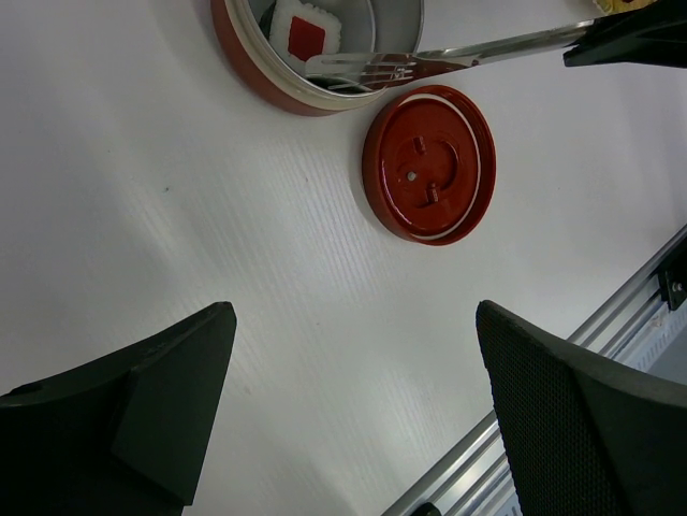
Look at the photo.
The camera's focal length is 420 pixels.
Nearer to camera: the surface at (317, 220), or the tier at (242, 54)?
the tier at (242, 54)
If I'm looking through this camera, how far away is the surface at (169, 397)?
0.100 metres
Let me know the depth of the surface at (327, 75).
0.228 metres
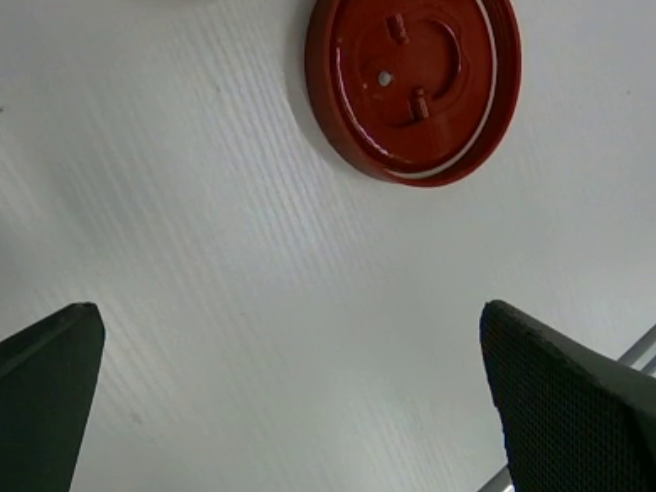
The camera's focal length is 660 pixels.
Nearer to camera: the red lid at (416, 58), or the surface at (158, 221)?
the surface at (158, 221)
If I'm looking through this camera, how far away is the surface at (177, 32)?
0.261 metres
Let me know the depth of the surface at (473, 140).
0.342 metres
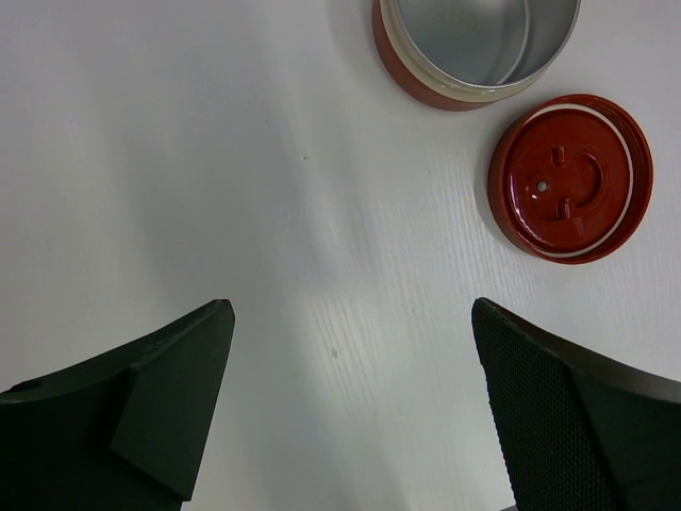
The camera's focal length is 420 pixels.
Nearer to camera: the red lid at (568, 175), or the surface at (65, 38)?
the surface at (65, 38)
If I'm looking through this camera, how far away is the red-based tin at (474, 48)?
0.278 metres
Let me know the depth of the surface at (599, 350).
0.320 metres
